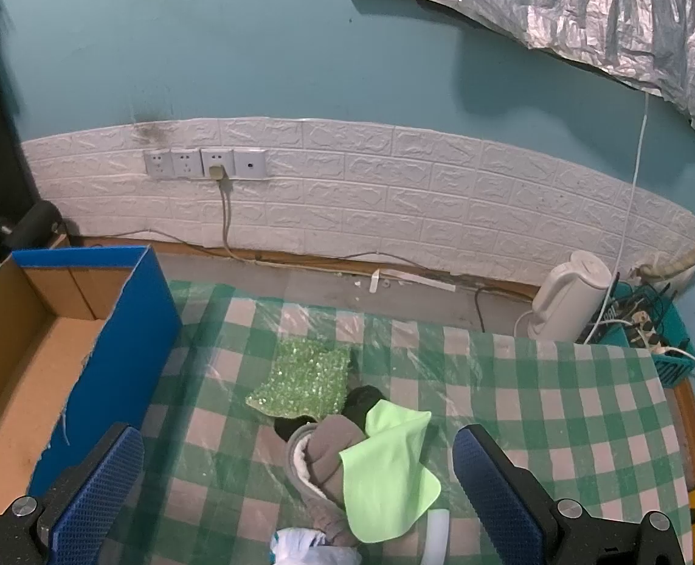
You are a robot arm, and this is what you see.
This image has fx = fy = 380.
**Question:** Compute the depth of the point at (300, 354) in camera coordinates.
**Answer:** 0.352 m.

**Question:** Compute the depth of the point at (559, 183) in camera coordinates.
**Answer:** 0.781 m.

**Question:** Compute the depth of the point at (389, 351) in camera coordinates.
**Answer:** 0.386 m.

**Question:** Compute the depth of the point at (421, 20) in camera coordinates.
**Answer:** 0.597 m.

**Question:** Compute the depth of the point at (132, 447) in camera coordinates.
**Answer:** 0.085 m.

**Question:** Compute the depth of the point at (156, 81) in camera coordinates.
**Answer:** 0.713 m.

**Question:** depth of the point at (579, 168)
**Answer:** 0.743 m.

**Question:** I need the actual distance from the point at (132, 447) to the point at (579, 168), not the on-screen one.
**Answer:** 0.959 m.

